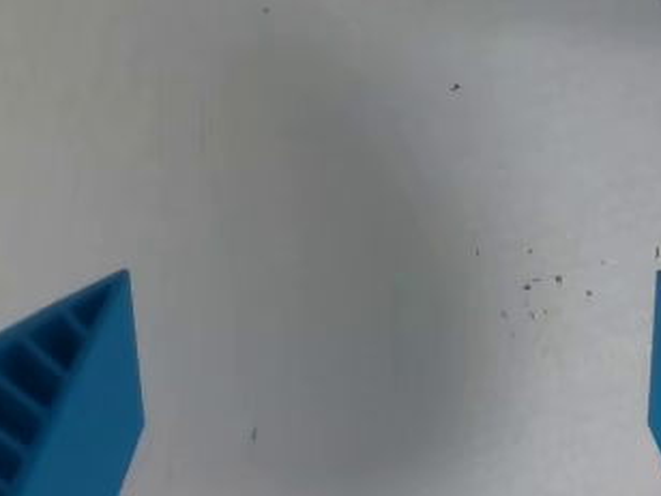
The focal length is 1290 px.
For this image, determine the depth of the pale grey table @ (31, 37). Somewhere near 13.9 inches.
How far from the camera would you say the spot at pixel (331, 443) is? It's about 15.8 inches away.
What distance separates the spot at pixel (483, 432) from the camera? Roughly 15.7 inches.
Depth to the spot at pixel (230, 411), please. 15.7 inches.
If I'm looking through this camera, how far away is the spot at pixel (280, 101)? Looks like 14.1 inches.
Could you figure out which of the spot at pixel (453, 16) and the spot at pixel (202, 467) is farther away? the spot at pixel (202, 467)
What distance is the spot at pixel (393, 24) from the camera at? Roughly 13.7 inches from the viewpoint.
